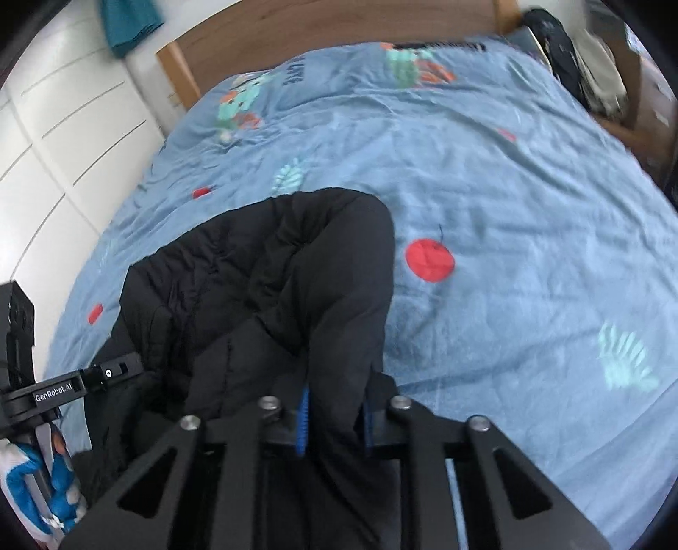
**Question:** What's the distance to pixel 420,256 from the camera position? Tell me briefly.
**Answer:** About 8.1 inches.

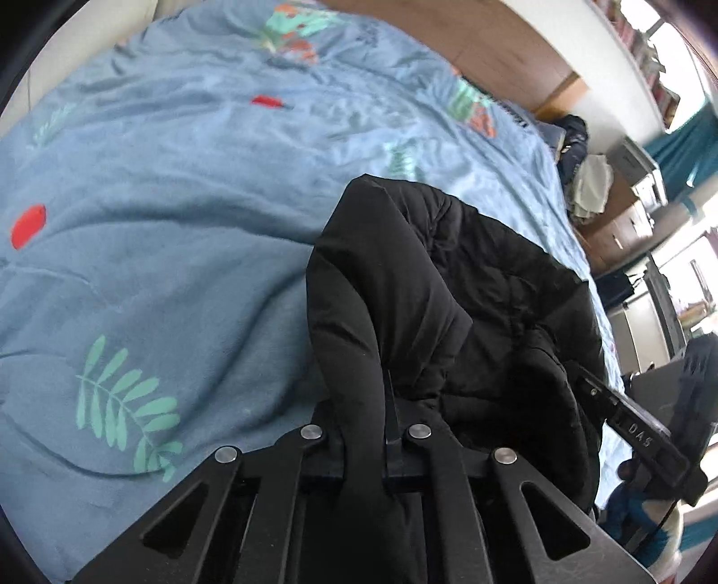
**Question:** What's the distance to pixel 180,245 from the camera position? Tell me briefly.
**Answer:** About 5.9 inches.

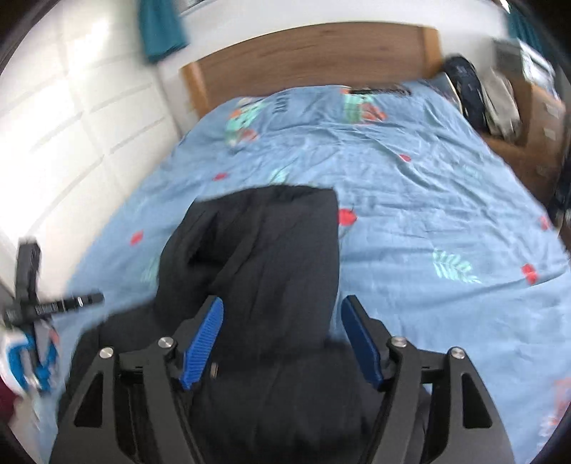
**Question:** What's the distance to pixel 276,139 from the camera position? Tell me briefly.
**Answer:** About 29.1 inches.

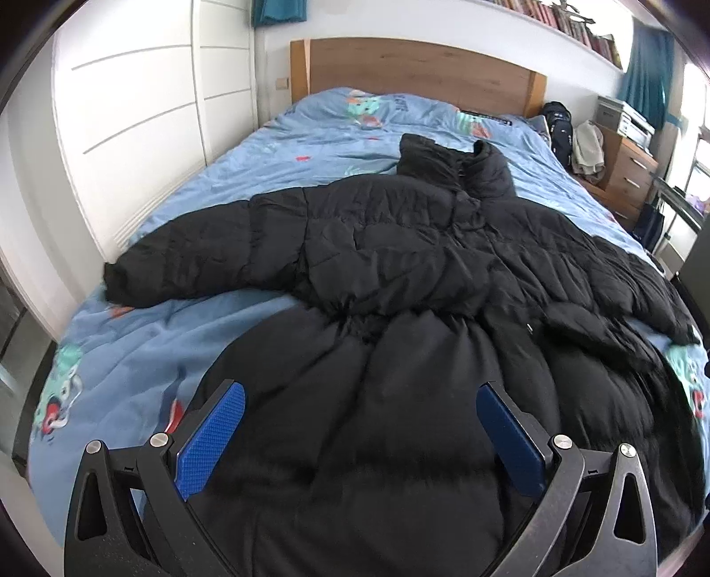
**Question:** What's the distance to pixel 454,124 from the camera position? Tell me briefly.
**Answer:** About 39.7 inches.

